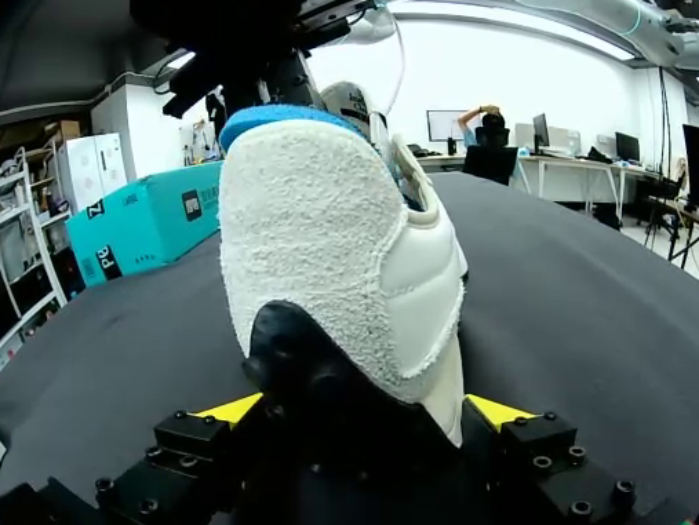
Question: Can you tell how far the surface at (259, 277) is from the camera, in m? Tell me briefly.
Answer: Close to 0.07 m.

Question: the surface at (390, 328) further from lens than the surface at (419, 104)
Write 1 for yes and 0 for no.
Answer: 0

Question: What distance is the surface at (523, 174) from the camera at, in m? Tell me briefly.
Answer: About 2.58 m.

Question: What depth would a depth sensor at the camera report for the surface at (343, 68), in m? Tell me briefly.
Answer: Estimated at 2.70 m.

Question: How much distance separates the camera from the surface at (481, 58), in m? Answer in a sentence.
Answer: I'd estimate 2.52 m.

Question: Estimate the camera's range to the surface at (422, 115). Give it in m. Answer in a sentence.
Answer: It's 2.85 m away.

